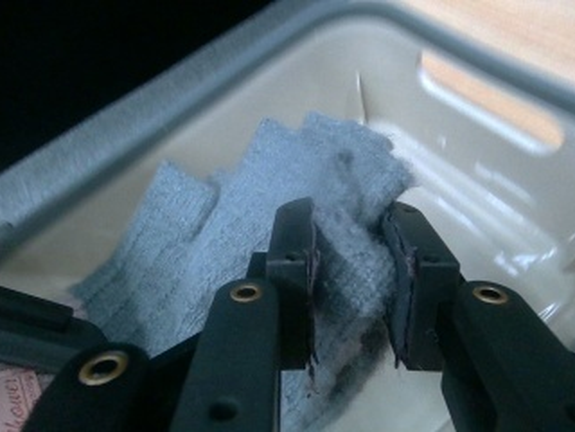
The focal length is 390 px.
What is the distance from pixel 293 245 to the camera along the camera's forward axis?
0.262 ft

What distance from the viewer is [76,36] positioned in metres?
0.548

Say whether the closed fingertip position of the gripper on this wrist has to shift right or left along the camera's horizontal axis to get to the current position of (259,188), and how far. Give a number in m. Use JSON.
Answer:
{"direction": "left", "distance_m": 0.023}

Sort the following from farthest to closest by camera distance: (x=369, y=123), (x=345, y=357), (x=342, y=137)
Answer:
1. (x=369, y=123)
2. (x=342, y=137)
3. (x=345, y=357)

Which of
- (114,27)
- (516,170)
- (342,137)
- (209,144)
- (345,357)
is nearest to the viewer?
(345,357)

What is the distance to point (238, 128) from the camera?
0.742 ft

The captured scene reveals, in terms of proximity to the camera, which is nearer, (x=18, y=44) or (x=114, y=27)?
(x=18, y=44)

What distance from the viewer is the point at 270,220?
0.116 m

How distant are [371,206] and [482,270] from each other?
13.6cm

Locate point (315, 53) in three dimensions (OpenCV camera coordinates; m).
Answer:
(0.016, -0.094, 0.225)

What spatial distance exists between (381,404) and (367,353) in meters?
0.113

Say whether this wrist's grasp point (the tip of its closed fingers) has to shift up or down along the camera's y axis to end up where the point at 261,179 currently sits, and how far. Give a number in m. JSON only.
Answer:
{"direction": "up", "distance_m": 0.019}

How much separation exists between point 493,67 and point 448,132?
59 millimetres

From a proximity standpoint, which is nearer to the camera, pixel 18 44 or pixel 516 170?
pixel 516 170

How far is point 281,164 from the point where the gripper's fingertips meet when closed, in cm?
3.3

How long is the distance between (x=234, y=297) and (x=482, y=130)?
0.177 metres

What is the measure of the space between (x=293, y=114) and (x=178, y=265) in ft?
0.463

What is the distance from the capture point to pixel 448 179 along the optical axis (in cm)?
23.4

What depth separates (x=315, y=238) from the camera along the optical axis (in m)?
0.094

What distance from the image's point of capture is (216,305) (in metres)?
0.068

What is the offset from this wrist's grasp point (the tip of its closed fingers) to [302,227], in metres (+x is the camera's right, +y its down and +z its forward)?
(-0.011, -0.004, -0.024)

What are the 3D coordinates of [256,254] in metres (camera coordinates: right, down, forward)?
(-0.007, 0.009, 0.091)

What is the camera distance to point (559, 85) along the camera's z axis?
14.6 cm

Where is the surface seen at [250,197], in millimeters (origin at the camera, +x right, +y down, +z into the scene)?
(-12, -6, 129)

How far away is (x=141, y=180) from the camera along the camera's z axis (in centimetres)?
21.1

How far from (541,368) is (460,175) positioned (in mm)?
198

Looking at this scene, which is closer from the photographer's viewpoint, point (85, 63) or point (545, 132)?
point (545, 132)
